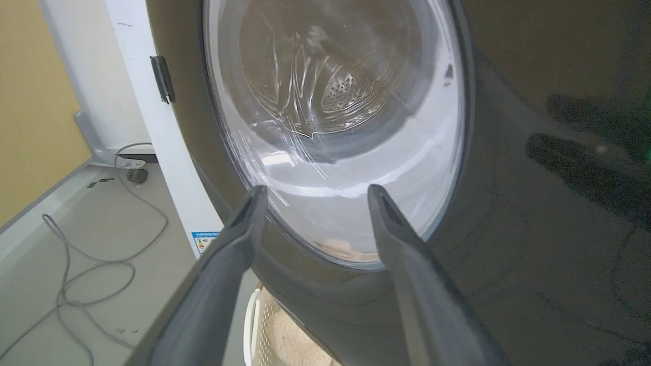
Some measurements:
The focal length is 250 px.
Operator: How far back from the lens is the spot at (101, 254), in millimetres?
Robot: Roughly 668 millimetres.
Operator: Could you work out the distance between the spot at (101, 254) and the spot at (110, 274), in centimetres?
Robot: Roughly 9.0 centimetres.
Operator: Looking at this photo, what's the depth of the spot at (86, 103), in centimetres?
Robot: Roughly 85.8 centimetres.
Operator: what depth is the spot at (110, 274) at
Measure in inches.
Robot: Roughly 24.5 inches.
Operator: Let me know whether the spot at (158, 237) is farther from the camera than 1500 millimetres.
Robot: No.
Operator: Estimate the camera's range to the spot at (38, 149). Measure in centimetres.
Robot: Roughly 70.7 centimetres.
